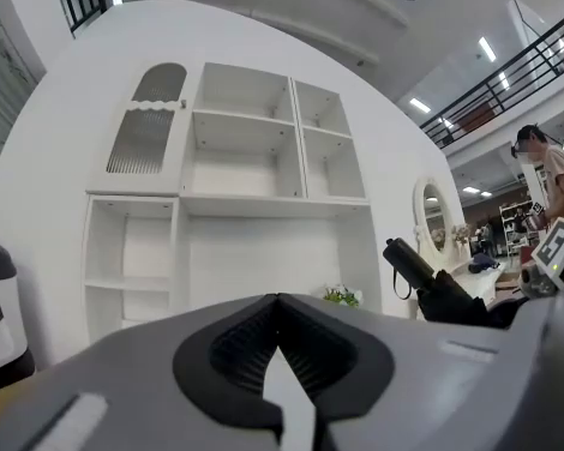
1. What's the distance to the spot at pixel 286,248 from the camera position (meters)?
0.803 meters
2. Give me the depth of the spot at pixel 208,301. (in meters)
0.661 meters
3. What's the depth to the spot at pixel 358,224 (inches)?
29.7 inches
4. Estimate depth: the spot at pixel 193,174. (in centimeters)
70.3 centimeters
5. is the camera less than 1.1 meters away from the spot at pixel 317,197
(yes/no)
yes
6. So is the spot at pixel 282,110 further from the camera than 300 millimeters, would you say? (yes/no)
yes
